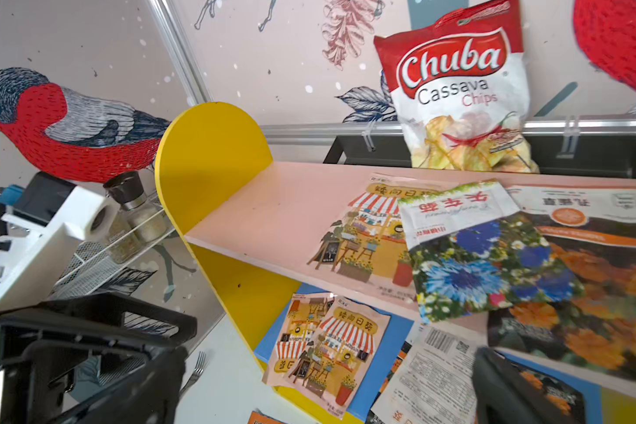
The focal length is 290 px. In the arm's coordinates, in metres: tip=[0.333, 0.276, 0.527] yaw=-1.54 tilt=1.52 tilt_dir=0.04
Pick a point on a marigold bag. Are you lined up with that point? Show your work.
Marigold bag: at (611, 280)
Where the gripper would land if lowered vertically: below the image
Gap right in the image ≈ 0.181 m
Gap up in the image ≈ 0.090 m
Image right, in the arm's axes = (cos(yaw), sin(yaw)) = (cos(-1.54), sin(-1.54)) = (0.031, -1.000)
Image up, in the arm's axes = (-sin(yaw), cos(yaw)) = (1.000, 0.031)
Move = gap right · image right + gap up · image up = 0.181 · (0.031, -1.000) + 0.090 · (1.000, 0.031) = (0.096, -0.178) m
New position = tip + move = (0.333, 0.276) + (0.096, -0.178) = (0.429, 0.098) m
Length of the move = √(0.096² + (-0.178)²) = 0.202 m
Lined up (within 0.02 m)? 0.202 ≥ 0.02, so no
